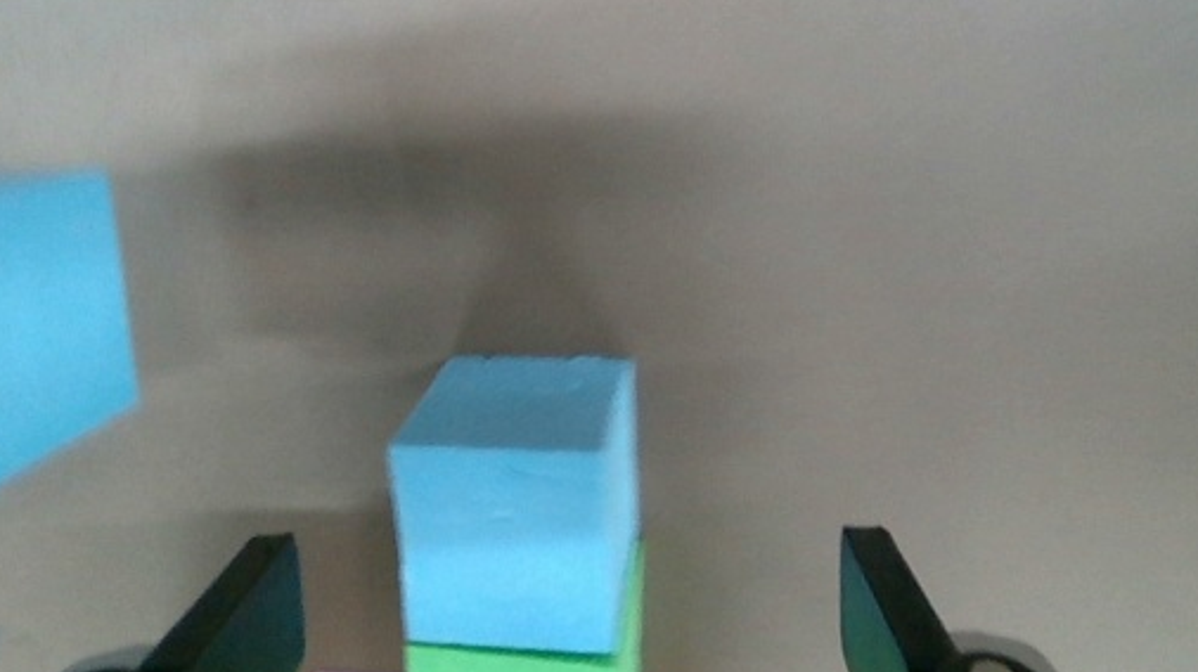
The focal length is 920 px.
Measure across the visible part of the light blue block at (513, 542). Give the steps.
Real size ≈ 8.0 cm
Edges: (513, 358), (513, 647)
Apparent size = 647 − 358 = 289 px
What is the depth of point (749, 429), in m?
0.288
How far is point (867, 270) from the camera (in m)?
0.272
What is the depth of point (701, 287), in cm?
27.7
